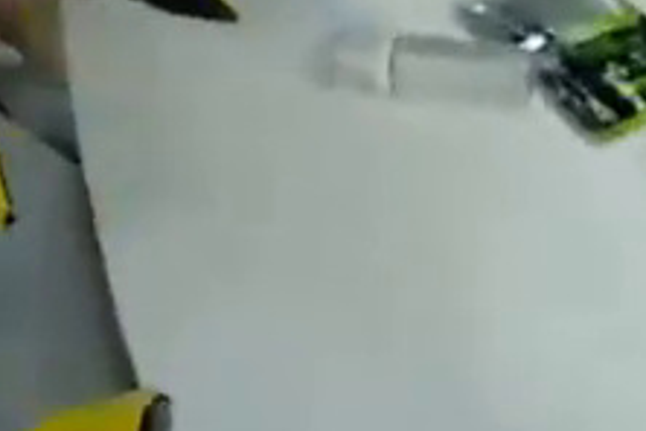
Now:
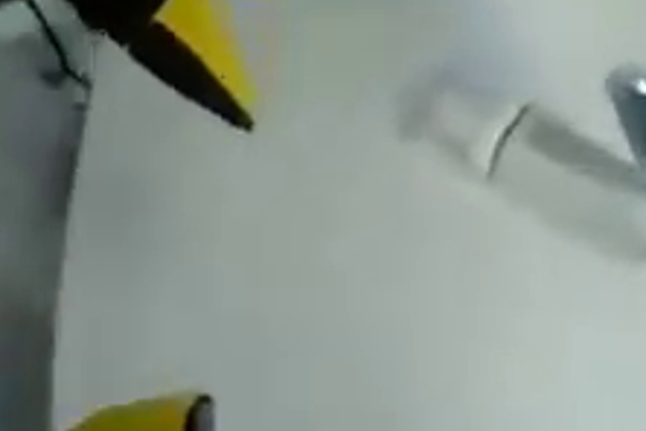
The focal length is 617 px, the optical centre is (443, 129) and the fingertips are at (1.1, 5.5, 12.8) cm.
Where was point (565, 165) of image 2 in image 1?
[445, 57]
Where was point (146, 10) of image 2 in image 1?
out of view
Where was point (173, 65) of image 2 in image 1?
out of view
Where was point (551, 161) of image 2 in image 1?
[429, 56]
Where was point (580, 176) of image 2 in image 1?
[457, 61]
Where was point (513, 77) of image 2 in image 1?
[380, 28]
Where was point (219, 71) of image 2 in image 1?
out of view
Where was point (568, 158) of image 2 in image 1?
[440, 50]
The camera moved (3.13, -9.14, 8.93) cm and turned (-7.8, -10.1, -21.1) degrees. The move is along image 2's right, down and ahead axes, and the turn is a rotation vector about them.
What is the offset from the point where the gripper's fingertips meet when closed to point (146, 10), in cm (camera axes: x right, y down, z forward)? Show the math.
Same point in image 1: out of view, so can't triangulate
Estimated depth ≈ 15.6 cm
Right of the camera ≈ -8.3 cm
Down from the camera ≈ -3.3 cm
From the fingertips = (right, down, depth) - fingertips = (-8.3, -3.3, 15.6) - (1.1, 5.5, 12.8) = (-9.4, -8.8, 2.8) cm
Between the fingers? no
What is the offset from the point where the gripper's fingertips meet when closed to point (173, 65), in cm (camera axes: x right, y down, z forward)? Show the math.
Same point in image 1: out of view, so can't triangulate
Estimated depth ≈ 16.6 cm
Right of the camera ≈ -7.8 cm
Down from the camera ≈ -1.8 cm
From the fingertips = (right, down, depth) - fingertips = (-7.8, -1.8, 16.6) - (1.1, 5.5, 12.8) = (-8.9, -7.3, 3.8) cm
Between the fingers? no
